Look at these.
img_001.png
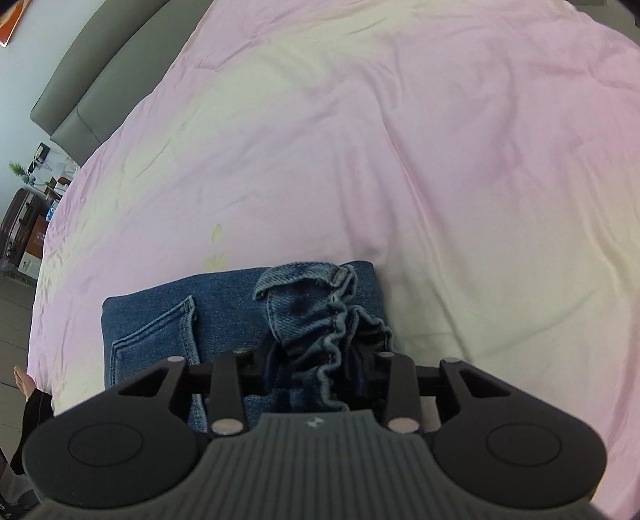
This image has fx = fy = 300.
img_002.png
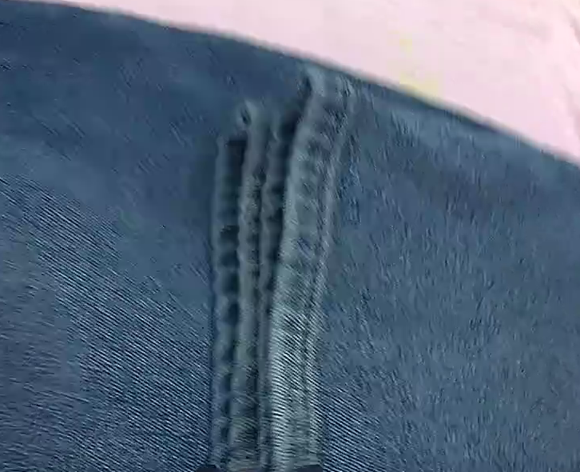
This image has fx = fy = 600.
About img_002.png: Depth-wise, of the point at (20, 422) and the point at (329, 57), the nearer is the point at (20, 422).
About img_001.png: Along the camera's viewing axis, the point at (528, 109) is 18 cm out.
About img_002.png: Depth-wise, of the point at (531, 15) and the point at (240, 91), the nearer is the point at (240, 91).
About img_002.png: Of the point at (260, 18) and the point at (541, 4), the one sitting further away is the point at (541, 4).
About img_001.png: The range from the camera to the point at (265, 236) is 27 cm.
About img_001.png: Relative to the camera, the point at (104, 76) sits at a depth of 75 cm.
